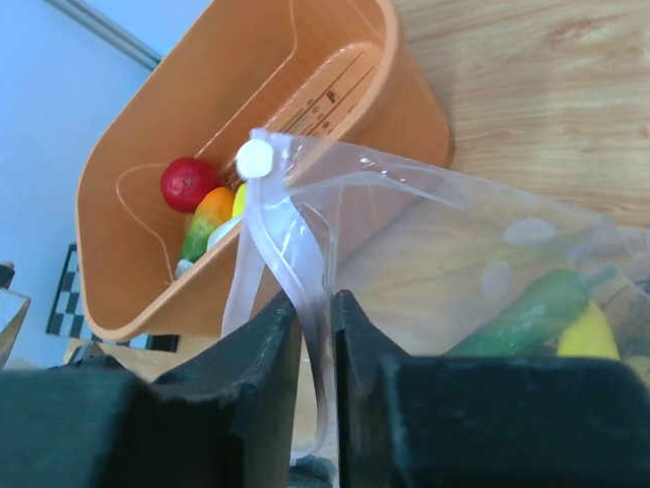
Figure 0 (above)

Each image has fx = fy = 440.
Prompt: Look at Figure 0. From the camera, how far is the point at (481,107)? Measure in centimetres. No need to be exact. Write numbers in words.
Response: Forty-two centimetres.

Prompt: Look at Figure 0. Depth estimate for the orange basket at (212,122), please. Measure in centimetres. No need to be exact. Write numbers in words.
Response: Fifty-five centimetres.

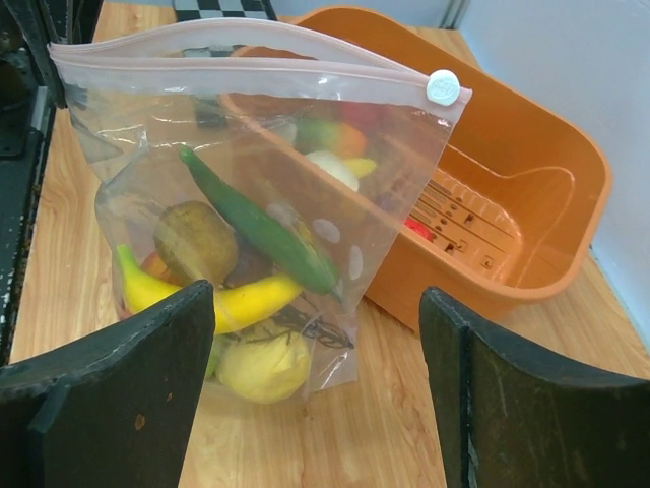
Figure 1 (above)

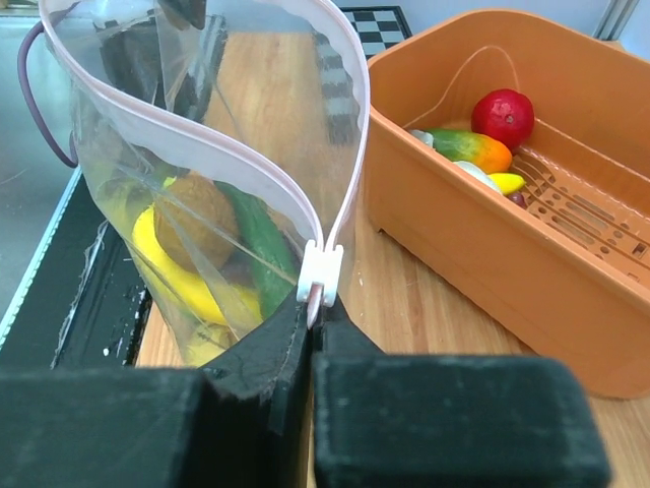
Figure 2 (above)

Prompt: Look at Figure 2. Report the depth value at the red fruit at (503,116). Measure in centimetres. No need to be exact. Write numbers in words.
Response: Forty-nine centimetres.

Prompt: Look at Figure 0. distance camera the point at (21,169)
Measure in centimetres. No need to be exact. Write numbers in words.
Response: Seventy-three centimetres.

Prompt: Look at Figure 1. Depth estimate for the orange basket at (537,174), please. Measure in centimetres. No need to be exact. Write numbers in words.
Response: Fifty-three centimetres.

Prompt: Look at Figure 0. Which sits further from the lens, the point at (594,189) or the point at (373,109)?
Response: The point at (594,189).

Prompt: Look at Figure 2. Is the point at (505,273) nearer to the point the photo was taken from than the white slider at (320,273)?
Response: No.

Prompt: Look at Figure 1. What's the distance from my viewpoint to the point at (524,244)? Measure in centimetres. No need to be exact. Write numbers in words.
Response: Fifty-five centimetres.

